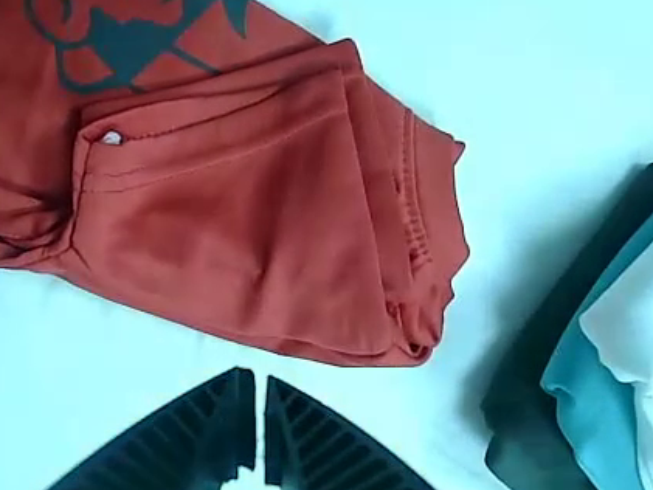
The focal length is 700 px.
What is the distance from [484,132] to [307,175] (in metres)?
0.083

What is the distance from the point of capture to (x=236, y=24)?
27.3 cm

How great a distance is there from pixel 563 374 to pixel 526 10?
0.501 ft

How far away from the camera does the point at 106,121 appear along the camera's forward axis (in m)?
0.258

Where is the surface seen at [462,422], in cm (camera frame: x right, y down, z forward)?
(5.9, 7.7, 30.0)

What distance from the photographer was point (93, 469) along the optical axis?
10.1 centimetres

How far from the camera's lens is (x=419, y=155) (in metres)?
0.285

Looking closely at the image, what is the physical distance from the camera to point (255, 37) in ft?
0.900

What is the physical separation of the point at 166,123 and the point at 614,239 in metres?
0.191

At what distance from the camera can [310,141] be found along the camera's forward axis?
271mm

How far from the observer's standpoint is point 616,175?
315 mm

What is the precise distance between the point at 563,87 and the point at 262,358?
0.173m

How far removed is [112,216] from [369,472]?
18.0 cm

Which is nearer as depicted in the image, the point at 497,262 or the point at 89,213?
the point at 89,213

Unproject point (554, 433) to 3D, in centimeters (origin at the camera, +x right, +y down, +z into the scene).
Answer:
(9.0, 7.5, 27.8)

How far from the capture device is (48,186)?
25.7 centimetres

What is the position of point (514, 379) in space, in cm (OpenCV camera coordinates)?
(7.8, 5.6, 29.1)

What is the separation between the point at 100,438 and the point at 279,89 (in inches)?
6.05

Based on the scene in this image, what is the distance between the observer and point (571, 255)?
0.310 meters
